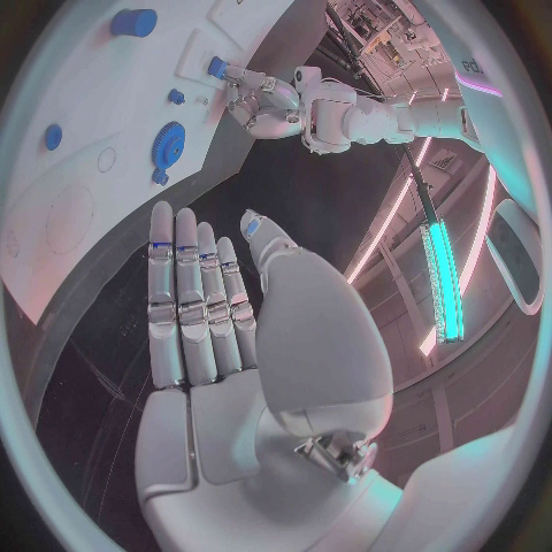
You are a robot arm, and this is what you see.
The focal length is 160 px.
Distance of the blue gear near (166, 148) from camera < 300 mm? -> Yes
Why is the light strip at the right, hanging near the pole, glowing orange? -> It's glowing turquoise, not orange.
Depth to the spot at (349, 202), please. A rough figure will do. -> About 988 mm.
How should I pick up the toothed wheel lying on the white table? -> Grip it by its outer rim.
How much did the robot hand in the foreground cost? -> Can't tell from the photo.
